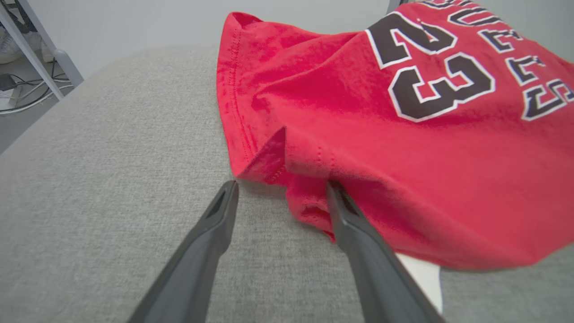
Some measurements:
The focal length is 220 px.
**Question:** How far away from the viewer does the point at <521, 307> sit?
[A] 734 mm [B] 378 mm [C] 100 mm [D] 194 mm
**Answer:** [C]

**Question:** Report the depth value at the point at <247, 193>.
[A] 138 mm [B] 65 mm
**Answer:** [A]

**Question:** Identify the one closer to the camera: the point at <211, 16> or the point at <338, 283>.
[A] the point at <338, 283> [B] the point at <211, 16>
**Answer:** [A]

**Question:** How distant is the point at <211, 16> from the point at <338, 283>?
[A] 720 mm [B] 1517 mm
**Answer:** [A]

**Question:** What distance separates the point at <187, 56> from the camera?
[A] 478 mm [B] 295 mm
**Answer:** [B]

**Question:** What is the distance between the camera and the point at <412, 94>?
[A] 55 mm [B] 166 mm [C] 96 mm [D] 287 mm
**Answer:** [B]

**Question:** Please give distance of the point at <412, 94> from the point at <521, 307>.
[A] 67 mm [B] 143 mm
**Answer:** [B]

